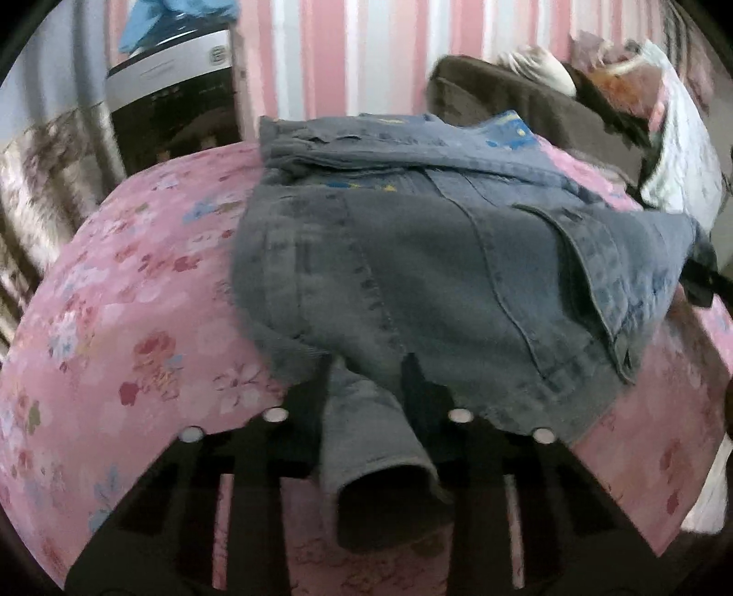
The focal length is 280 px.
is there a pink floral bedspread here
Answer in JSON.
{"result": true}
Where along the depth axis is pixel (398, 275), counting from the camera? [centimeters] Round it. Answer in JSON.
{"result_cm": 16}
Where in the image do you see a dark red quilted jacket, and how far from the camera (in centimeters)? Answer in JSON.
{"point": null, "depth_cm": null}
Point to a dark appliance. Answer in JSON.
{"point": [179, 104]}
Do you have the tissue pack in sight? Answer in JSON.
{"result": false}
Ranking pixel (386, 179) and the denim jacket at (435, 274) by distance from the camera, which comes out farther? Answer in JSON.
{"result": "pixel (386, 179)"}
